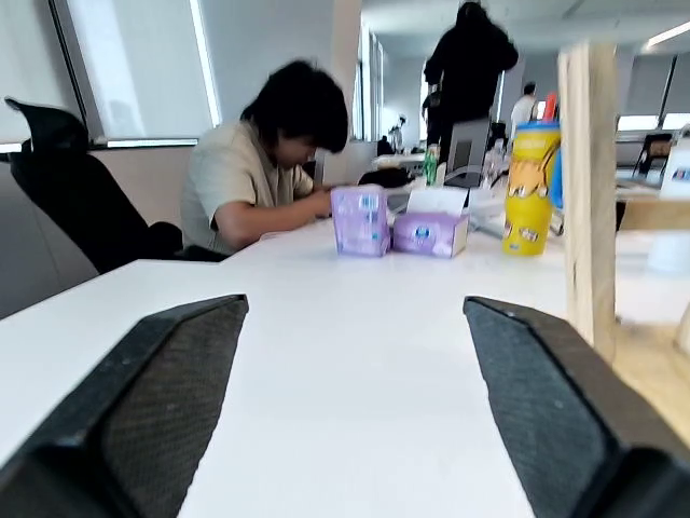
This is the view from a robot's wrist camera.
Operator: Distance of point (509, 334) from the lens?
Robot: 0.073 metres
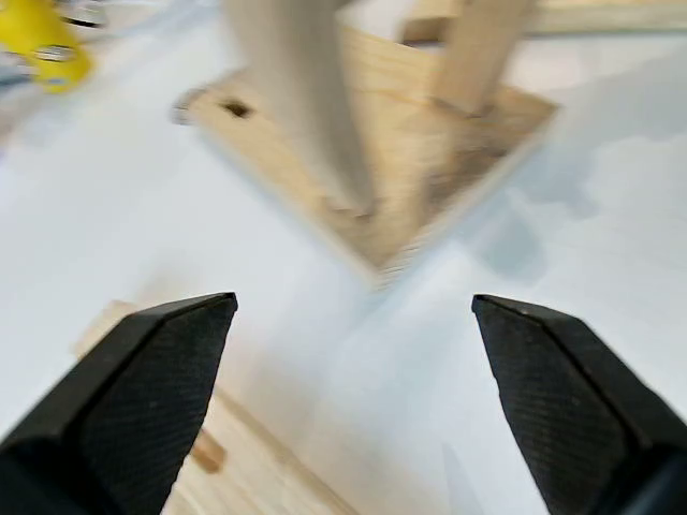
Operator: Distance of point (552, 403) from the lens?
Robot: 0.063 metres
